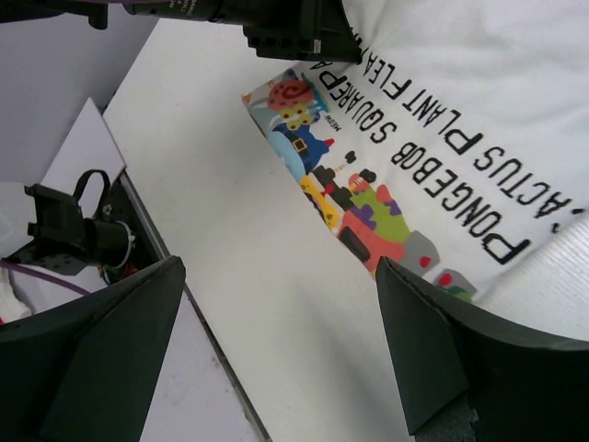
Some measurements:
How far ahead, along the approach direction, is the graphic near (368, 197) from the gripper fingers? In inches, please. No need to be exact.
6
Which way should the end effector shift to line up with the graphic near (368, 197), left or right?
right
